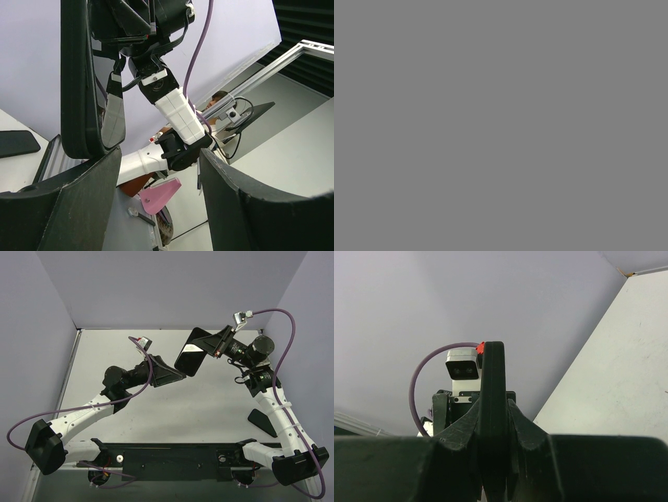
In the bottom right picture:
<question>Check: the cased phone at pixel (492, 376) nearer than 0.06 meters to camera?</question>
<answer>no</answer>
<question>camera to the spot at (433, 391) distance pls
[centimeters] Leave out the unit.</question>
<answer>81.2</answer>
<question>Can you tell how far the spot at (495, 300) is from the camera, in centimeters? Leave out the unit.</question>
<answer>75.5</answer>
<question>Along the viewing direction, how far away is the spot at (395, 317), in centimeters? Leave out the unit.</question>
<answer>70.1</answer>
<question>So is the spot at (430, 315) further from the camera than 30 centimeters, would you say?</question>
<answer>yes</answer>
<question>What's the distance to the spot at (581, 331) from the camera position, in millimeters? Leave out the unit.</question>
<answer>865</answer>
